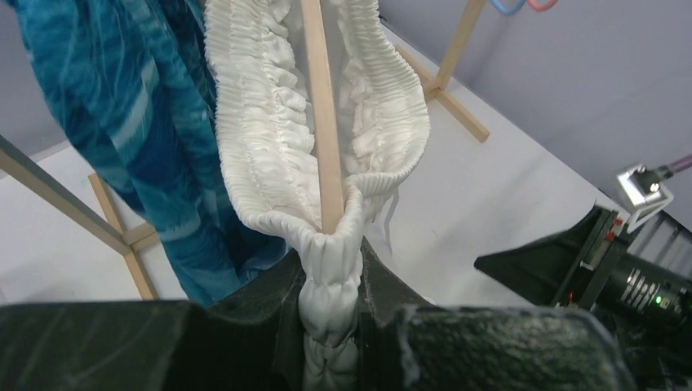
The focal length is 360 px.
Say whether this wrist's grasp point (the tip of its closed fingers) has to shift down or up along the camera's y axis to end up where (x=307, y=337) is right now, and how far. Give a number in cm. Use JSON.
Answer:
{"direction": "down", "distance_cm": 1.9}

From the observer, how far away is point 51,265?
46.8cm

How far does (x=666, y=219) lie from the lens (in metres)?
0.62

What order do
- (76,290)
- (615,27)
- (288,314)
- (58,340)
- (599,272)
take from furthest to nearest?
(615,27) → (76,290) → (599,272) → (288,314) → (58,340)

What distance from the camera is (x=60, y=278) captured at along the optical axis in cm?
46.2

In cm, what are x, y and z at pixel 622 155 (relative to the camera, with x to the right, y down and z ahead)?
(47.8, -7.9, 61.7)

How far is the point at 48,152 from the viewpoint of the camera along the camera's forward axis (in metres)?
0.55

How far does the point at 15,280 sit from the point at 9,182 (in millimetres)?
159

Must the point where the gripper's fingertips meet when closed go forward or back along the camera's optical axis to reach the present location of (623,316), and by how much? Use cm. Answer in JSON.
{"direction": "forward", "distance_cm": 15.6}

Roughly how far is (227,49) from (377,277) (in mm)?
94

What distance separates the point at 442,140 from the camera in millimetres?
651

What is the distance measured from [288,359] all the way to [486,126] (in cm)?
69.4

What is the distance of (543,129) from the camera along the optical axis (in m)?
0.71

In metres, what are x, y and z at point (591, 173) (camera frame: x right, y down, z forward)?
(0.463, -0.051, 0.676)

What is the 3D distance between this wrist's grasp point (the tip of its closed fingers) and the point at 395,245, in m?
0.40

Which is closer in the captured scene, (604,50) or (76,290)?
(76,290)

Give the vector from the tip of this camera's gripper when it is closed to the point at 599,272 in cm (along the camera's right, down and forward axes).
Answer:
(21.0, 4.4, 14.0)

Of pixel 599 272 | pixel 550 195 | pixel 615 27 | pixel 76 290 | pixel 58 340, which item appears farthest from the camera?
pixel 550 195

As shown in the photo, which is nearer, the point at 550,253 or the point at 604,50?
the point at 550,253

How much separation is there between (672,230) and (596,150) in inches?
7.25

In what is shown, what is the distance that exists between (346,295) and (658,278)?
334 mm

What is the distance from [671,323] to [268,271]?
0.35 metres

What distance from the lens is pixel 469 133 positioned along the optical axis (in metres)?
0.67

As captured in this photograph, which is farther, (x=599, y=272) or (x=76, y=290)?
(x=76, y=290)

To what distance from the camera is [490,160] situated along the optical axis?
0.64 metres

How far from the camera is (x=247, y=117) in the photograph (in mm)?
122

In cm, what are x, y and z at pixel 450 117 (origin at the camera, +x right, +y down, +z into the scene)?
(19.3, -15.8, 68.2)
